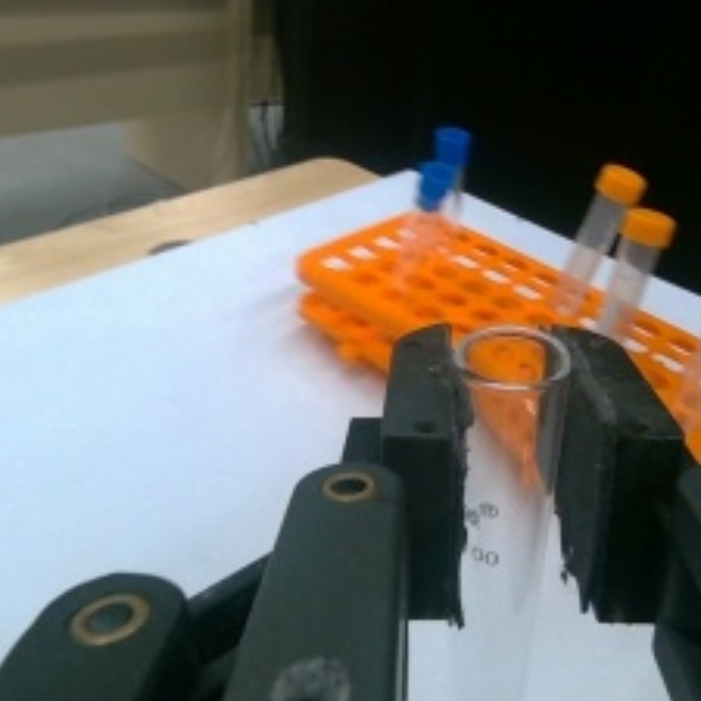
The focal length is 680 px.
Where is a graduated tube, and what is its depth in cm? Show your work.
Pixel: (618, 188)
Edges: (557, 310), (627, 170)
Apparent size = sqrt((627 - 557)^2 + (310 - 170)^2) = 157 px
Physical size ≈ 8.4 cm
Distance from the camera = focal length * physical size / apparent size = 680 * 8.4 / 157 = 36.4 cm
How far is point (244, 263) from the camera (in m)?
0.46
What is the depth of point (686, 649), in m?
0.07
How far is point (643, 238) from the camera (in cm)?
29.7
